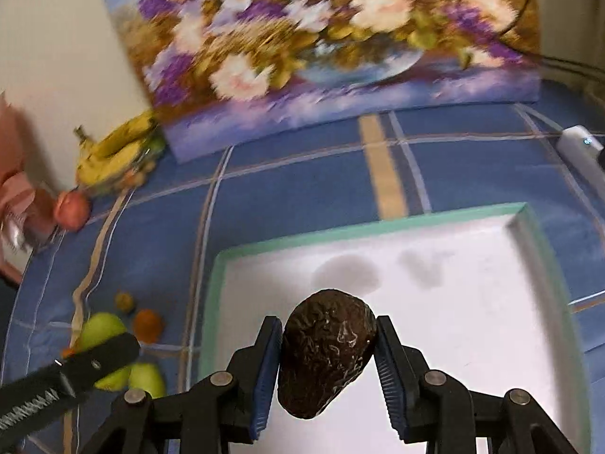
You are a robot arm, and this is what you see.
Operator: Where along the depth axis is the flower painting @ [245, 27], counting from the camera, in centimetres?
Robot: 27.8 centimetres
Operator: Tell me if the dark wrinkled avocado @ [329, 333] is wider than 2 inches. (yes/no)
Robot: No
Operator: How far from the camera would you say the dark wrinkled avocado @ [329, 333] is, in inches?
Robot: 3.9 inches
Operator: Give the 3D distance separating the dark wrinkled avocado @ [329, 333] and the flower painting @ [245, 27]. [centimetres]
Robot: 37.1 centimetres
